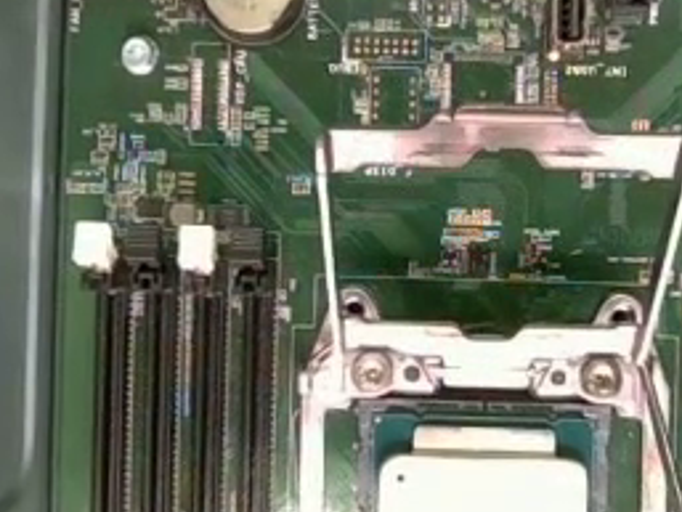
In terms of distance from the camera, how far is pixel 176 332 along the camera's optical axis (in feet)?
0.72

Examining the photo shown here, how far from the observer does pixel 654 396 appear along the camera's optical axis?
206mm

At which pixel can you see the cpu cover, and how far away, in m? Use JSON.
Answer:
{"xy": [500, 141], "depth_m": 0.214}

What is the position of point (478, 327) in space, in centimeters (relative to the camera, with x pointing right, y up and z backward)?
(2.9, -1.5, -21.7)

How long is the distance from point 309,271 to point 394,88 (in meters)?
0.04

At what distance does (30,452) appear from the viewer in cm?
22.0

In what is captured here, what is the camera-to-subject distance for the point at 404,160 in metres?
0.21

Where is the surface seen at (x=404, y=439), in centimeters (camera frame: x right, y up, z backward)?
(1.3, -3.7, -21.3)

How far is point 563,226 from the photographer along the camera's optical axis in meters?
0.22

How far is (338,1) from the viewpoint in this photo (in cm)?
22.0

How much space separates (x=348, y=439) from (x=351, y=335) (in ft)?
0.07

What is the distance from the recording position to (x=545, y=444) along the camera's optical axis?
210 millimetres

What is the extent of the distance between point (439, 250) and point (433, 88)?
0.111 ft

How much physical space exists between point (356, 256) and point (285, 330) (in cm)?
2.1

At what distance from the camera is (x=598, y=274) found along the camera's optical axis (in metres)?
0.21
